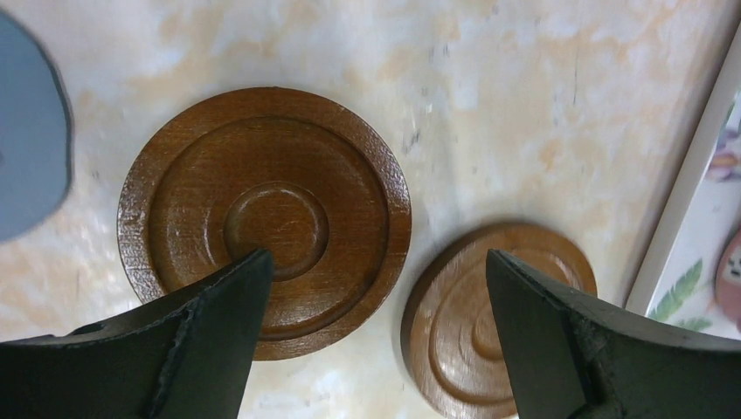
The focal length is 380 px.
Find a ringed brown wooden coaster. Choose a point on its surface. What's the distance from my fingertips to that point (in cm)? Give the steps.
Where the fingertips would meet: pixel (376, 258), depth ~ 14.9 cm
Ringed brown wooden coaster: pixel (266, 172), depth ~ 14.3 cm
Forward = object depth - fingertip depth = 14.3 - 14.9 = -0.6 cm
Right of the fingertips ~ -4.2 cm
Down from the fingertips ~ -3.3 cm
Total distance = sqrt(forward**2 + right**2 + down**2) = sqrt((-0.6)**2 + (-4.2)**2 + (-3.3)**2) = 5.4 cm
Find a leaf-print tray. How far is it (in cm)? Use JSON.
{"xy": [670, 297], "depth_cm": 22.8}
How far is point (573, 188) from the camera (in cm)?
19.3
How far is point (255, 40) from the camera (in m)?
0.137
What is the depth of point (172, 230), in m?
0.139
